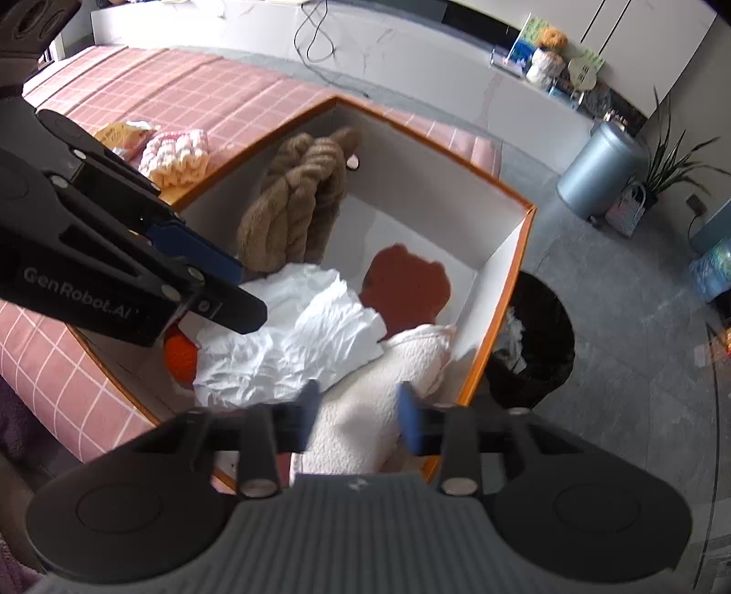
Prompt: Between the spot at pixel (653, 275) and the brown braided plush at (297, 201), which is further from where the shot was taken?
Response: the spot at pixel (653, 275)

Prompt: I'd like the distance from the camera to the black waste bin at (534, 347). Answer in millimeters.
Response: I'd say 634 mm.

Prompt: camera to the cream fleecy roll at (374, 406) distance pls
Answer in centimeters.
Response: That's 18.6 cm.

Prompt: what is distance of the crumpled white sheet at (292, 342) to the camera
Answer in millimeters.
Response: 197 mm.

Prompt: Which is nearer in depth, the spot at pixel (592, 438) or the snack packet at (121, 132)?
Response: That would be the snack packet at (121, 132).

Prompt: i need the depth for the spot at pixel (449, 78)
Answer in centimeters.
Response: I'd say 112.9 cm.

